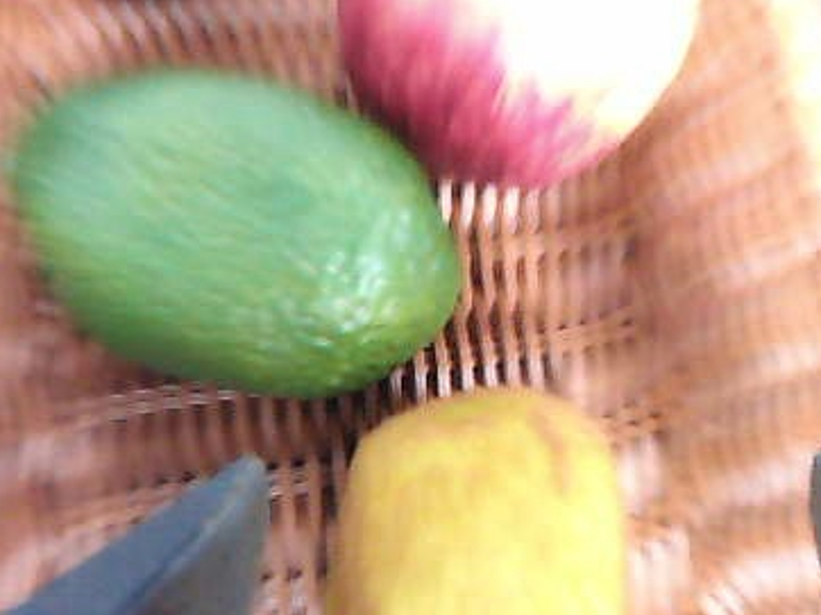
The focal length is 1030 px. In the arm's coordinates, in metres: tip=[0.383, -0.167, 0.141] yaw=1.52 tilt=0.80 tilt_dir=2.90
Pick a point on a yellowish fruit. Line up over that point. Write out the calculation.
Yellowish fruit: pixel (475, 577)
Where the gripper would land: (489, 543)
Gap right in the picture ≈ -0.002 m
Gap up in the picture ≈ -0.005 m
Picture right, in the arm's axes = (cos(yaw), sin(yaw)) = (cos(1.52), sin(1.52)) = (0.051, 0.999)
Picture up, in the arm's axes = (-sin(yaw), cos(yaw)) = (-0.999, 0.051)
Move = gap right × picture right + gap up × picture up = -0.002 × (0.051, 0.999) + (-0.005) × (-0.999, 0.051) = (0.005, -0.002) m
Goal = tip + move = (0.383, -0.167) + (0.005, -0.002) = (0.388, -0.169) m
Length of the move = √(0.005² + (-0.002)²) = 0.005 m
Already lined up (within 0.02 m)? 0.005 < 0.02, so yes
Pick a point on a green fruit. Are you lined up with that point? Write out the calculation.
Green fruit: pixel (234, 237)
Where the gripper would land: (489, 543)
Gap right in the picture ≈ -0.047 m
Gap up in the picture ≈ 0.050 m
Picture right, in the arm's axes = (cos(yaw), sin(yaw)) = (cos(1.52), sin(1.52)) = (0.051, 0.999)
Picture up, in the arm's axes = (-sin(yaw), cos(yaw)) = (-0.999, 0.051)
Move = gap right × picture right + gap up × picture up = -0.047 × (0.051, 0.999) + 0.050 × (-0.999, 0.051) = (-0.052, -0.044) m
Goal = tip + move = (0.383, -0.167) + (-0.052, -0.044) = (0.331, -0.211) m
Length of the move = √((-0.052)² + (-0.044)²) = 0.068 m
Lined up (within 0.02 m)? 0.068 ≥ 0.02, so no
